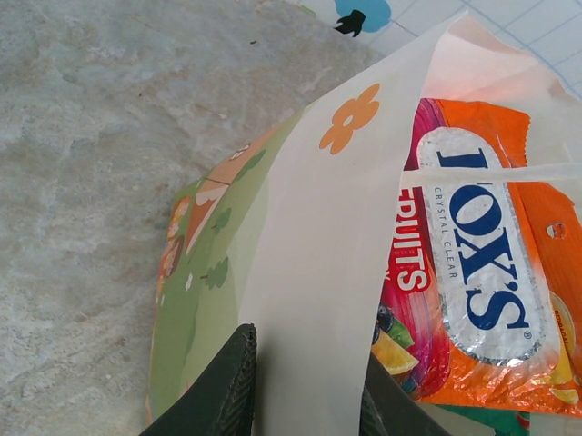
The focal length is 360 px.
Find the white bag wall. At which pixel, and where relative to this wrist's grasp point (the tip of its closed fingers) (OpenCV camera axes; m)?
[300,273], offset (0.001, -0.020, -0.009)

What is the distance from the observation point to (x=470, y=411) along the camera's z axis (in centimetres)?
14.4

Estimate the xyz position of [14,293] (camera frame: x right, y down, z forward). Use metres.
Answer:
(-0.197, 0.053, 0.252)

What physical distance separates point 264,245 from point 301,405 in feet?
0.169

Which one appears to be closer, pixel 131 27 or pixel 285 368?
pixel 285 368

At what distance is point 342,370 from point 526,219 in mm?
117

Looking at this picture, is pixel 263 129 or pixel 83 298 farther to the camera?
pixel 263 129

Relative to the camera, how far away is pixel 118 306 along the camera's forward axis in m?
0.282

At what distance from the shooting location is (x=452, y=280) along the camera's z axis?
0.135 m

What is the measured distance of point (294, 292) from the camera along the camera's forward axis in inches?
3.38

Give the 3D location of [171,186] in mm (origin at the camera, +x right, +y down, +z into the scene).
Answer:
(-110, -31, 329)

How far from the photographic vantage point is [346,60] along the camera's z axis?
50.2 centimetres

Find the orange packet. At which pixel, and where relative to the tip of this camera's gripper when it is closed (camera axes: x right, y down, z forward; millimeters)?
(482,263), offset (72, -16, 40)

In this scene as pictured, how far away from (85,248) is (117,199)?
0.159 feet

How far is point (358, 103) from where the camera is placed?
10.1 cm

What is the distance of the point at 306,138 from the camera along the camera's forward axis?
12.1 centimetres

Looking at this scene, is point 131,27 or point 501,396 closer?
point 501,396

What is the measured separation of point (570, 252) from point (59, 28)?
0.407 meters

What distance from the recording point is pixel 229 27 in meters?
0.413
